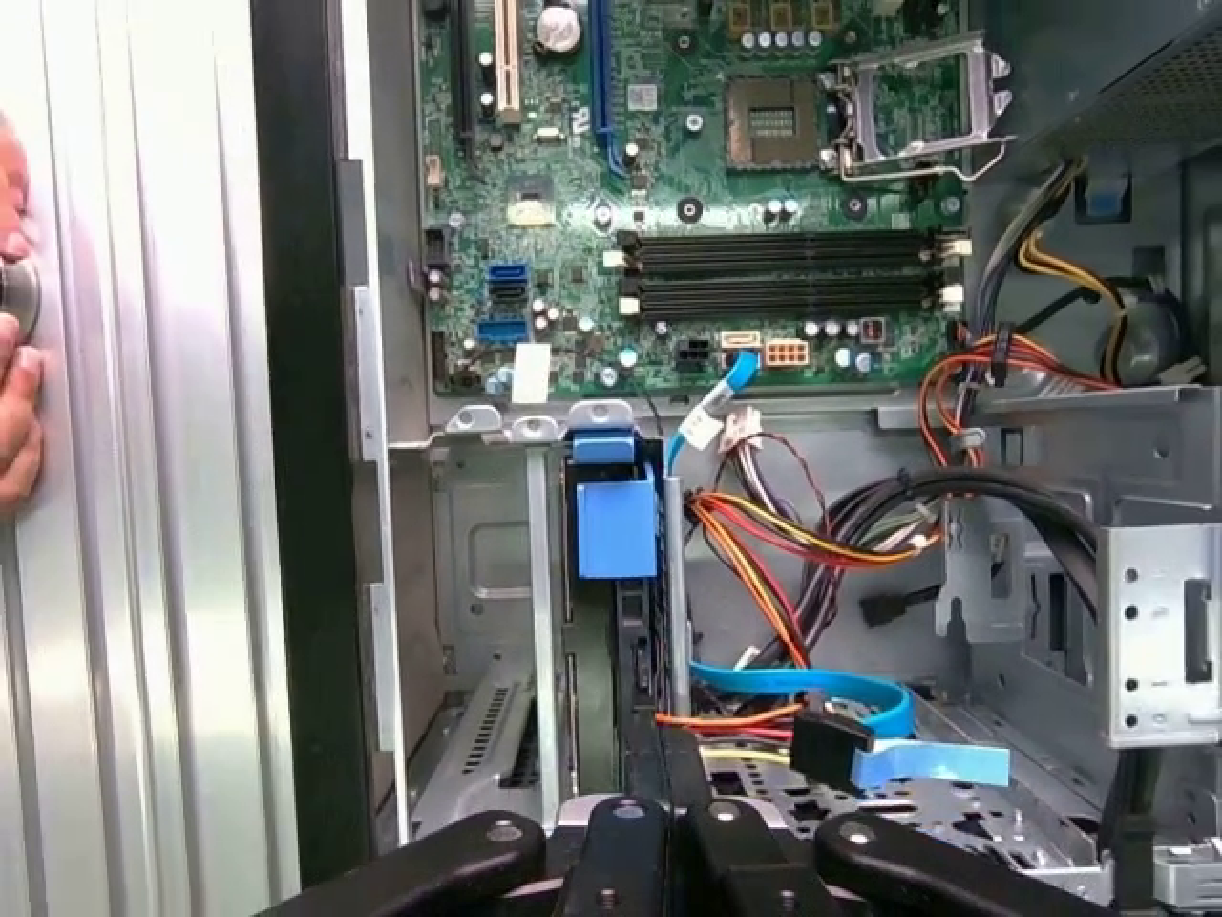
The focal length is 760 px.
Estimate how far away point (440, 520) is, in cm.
35.9
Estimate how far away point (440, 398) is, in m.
0.349
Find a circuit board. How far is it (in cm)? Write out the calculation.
Position in the image: (541, 191)
Edge pixels: (426, 199), (963, 199)
Apparent size = 963 − 426 = 537 px
True size ≈ 24.2 cm
Distance from the camera = focal length × true size ÷ apparent size = 760 × 24.2 ÷ 537 = 34.2 cm
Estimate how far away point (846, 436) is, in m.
0.356
